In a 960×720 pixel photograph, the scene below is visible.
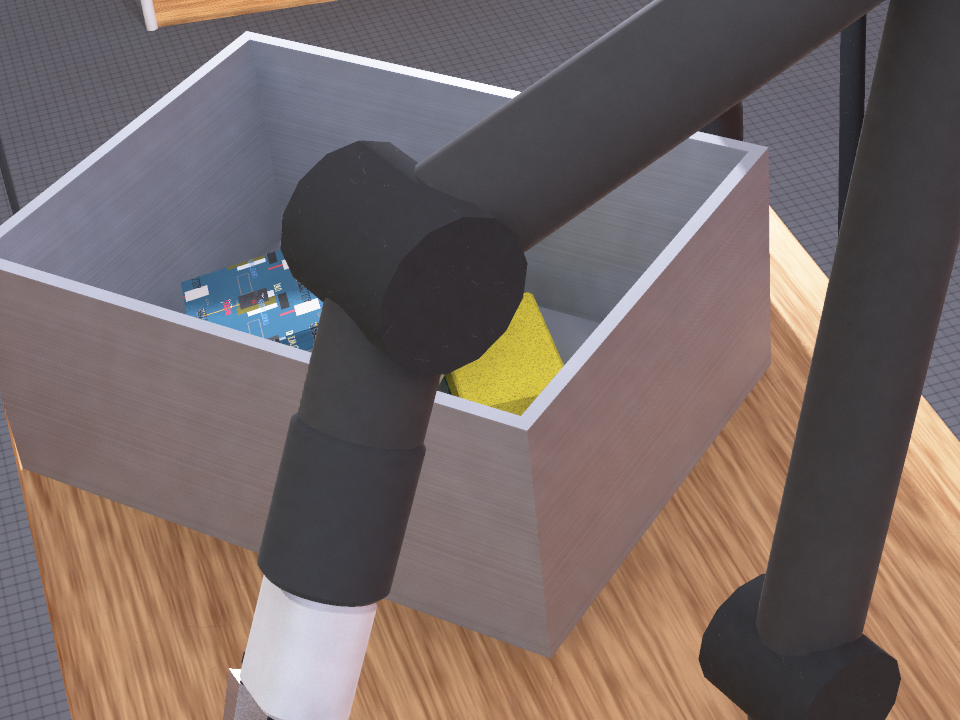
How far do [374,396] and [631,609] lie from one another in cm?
47.4

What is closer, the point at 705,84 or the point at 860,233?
the point at 705,84

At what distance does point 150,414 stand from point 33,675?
36.50 inches

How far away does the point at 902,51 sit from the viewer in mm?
862

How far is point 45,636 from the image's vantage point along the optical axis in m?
2.17

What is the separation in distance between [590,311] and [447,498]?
31.3cm

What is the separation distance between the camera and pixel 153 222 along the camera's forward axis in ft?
4.71

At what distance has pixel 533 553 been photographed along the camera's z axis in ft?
3.83

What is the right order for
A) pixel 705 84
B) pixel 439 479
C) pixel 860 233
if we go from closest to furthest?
pixel 705 84, pixel 860 233, pixel 439 479

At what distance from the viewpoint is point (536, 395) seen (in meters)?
1.35

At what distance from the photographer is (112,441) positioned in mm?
1322

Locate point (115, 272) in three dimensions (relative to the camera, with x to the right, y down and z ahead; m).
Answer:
(-0.243, -0.058, 1.414)

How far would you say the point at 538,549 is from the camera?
1.16 meters

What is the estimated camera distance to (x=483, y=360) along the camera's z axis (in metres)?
1.38

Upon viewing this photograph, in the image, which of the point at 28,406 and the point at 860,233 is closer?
the point at 860,233

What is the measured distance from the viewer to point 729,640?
102.8cm

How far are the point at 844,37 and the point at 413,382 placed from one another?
1627 mm

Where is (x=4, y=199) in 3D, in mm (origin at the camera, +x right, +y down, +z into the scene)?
(-640, -216, 2852)

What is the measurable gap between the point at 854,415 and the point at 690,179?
16.91 inches

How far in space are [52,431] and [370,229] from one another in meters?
0.62

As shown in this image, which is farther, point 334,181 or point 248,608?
point 248,608

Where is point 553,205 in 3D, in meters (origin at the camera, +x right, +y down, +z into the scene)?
(0.028, -0.058, 0.802)

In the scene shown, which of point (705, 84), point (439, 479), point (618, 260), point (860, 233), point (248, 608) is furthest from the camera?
point (618, 260)
